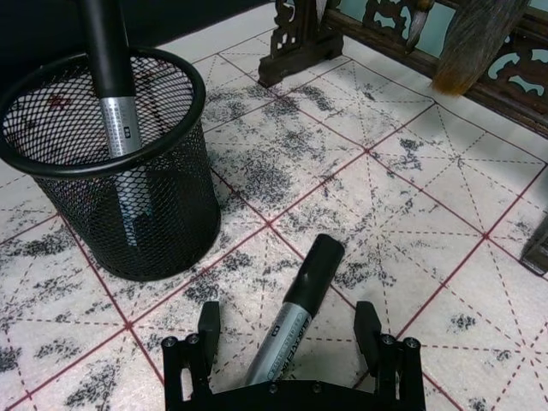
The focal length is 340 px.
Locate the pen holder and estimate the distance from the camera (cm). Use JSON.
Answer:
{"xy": [51, 167], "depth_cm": 12.1}

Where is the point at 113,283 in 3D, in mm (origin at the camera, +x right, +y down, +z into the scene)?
(-92, 46, 195)

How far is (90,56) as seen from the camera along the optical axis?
0.507 ft

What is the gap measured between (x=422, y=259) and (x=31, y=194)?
265mm

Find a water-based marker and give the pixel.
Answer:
(295, 315)

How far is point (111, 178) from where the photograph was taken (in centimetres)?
13.1

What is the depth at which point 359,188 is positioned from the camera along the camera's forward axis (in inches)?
9.39

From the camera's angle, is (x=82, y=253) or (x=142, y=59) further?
(x=82, y=253)

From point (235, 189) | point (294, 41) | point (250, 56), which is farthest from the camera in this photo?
point (250, 56)

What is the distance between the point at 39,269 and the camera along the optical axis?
20.0cm

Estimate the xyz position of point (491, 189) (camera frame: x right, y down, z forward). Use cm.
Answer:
(15.7, -1.1, 23.9)

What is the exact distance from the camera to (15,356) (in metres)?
0.170

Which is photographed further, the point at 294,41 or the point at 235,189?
the point at 294,41

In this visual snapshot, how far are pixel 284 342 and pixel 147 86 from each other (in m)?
0.153

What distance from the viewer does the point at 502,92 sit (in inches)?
8.15

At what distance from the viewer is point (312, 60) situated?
0.327 metres

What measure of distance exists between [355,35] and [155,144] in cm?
20.7

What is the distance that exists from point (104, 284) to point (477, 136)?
0.966 ft

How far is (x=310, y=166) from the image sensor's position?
0.251 metres
